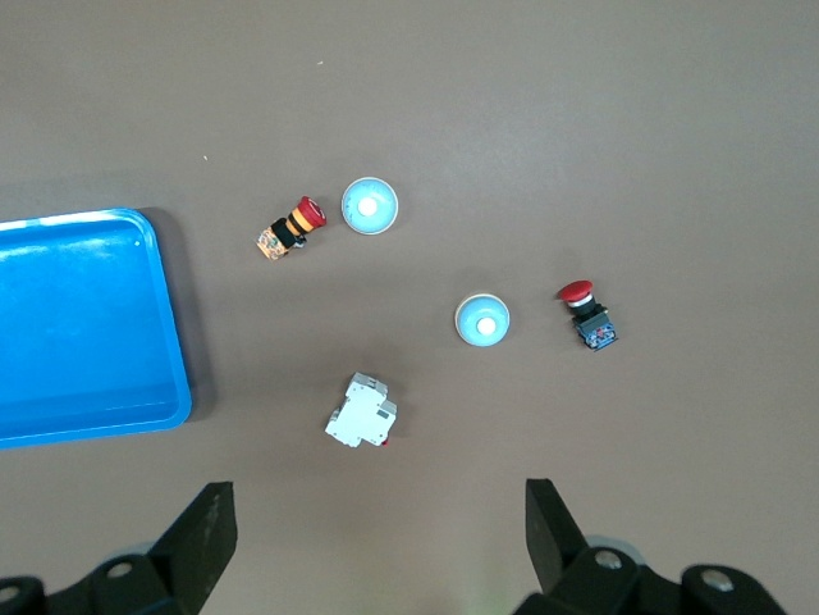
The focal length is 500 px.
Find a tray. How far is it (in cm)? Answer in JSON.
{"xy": [92, 368], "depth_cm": 60.9}
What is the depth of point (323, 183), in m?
0.56
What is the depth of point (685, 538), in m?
0.66
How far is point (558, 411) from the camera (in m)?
0.62
